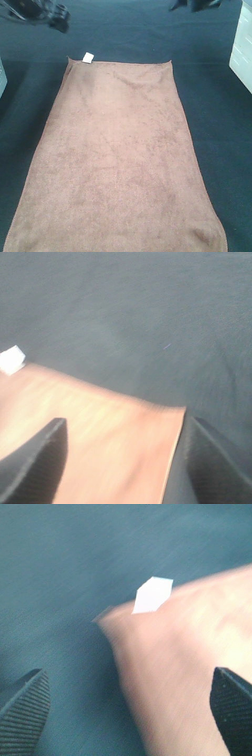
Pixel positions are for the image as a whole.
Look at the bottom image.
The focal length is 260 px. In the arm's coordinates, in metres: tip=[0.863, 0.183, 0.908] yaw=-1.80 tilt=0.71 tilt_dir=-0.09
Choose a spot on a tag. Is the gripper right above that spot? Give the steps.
Tag: pixel (152, 594)
Spot straight below the gripper: (144, 700)
Offset right in the picture ≈ 0.011 m
Offset up in the picture ≈ 0.127 m
Picture right, in the arm's axes = (cos(yaw), sin(yaw)) = (cos(-1.80), sin(-1.80)) = (-0.227, -0.974)
Picture up, in the arm's axes = (-sin(yaw), cos(yaw)) = (0.974, -0.227)
Move = offset right × picture right + offset up × picture up = 0.011 × (-0.227, -0.974) + 0.127 × (0.974, -0.227) = (0.121, -0.040) m
Goal = tip + move = (0.863, 0.183) + (0.121, -0.040) = (0.984, 0.143) m
Distance to move = √(0.121² + (-0.040)²) = 0.127 m
Lined up (within 0.02 m)? 0.127 ≥ 0.02, so no
